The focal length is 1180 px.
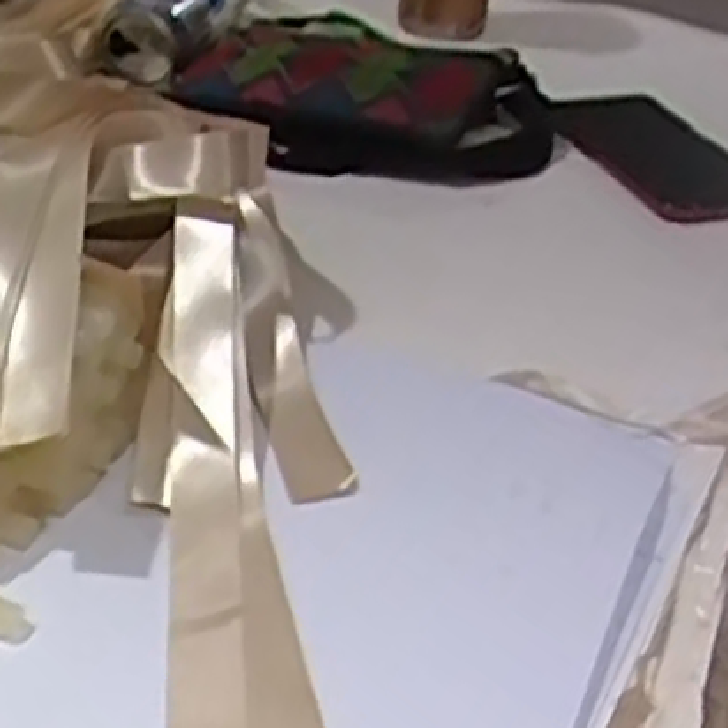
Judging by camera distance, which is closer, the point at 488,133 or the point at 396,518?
the point at 396,518

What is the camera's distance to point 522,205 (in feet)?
2.253

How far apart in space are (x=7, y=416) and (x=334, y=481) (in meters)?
0.134

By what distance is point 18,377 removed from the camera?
0.413 m

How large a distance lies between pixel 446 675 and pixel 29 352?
7.16 inches

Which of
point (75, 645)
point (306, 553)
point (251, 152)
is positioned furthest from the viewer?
point (251, 152)

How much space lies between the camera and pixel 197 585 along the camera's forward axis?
16.39 inches

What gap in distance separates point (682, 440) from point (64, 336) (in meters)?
0.250

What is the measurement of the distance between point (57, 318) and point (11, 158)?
9.6 cm

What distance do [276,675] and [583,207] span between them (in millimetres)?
373

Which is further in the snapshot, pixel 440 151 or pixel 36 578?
pixel 440 151

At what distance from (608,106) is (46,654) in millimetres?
741

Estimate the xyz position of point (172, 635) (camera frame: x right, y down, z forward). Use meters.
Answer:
(-0.065, 0.092, 0.400)

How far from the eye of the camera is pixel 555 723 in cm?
37.6

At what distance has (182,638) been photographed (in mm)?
399

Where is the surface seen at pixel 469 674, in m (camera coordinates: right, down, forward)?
(0.033, 0.099, 0.386)

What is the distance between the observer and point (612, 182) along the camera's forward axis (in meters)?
0.672

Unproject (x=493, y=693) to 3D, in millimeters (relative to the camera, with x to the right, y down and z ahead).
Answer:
(41, 104, 382)

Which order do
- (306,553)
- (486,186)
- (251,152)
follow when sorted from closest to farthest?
(306,553), (251,152), (486,186)

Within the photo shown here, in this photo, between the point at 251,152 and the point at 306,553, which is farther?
the point at 251,152

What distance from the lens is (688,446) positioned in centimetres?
49.0

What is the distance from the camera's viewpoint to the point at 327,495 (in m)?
0.462

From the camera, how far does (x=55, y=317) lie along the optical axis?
0.423 m
